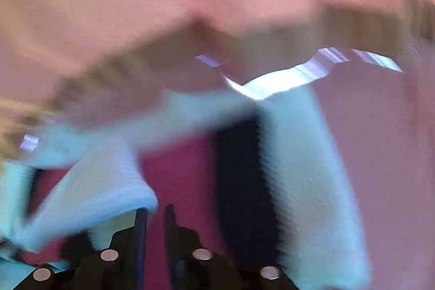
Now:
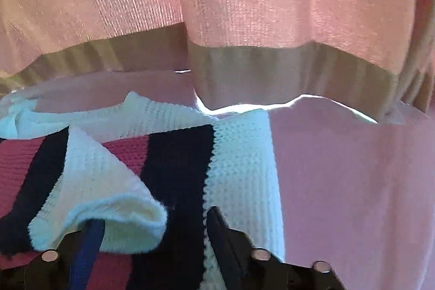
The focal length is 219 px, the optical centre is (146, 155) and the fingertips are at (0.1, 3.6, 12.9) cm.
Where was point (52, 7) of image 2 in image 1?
[64, 27]
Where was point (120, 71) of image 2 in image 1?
[150, 74]
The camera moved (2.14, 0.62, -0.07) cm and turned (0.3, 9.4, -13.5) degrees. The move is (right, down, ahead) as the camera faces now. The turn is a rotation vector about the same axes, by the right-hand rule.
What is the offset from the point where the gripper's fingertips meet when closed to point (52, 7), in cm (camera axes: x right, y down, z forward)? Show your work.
In image 1: (64, 27)
Lens distortion: too large to triangulate
Depth by eye ~ 21.0 cm
Right of the camera ~ -11.7 cm
Down from the camera ~ -18.6 cm
From the fingertips = (right, down, depth) - fingertips = (-11.7, -18.6, 21.0) - (0.1, 3.6, 12.9) = (-11.8, -22.2, 8.1) cm
Between the fingers? no
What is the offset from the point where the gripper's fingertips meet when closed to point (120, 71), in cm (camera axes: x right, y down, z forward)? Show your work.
In image 1: (150, 74)
Lens distortion: too large to triangulate
Depth by eye ~ 28.8 cm
Right of the camera ~ -3.6 cm
Down from the camera ~ -11.6 cm
From the fingertips = (right, down, depth) - fingertips = (-3.6, -11.6, 28.8) - (0.1, 3.6, 12.9) = (-3.7, -15.2, 15.9) cm
Between the fingers? no
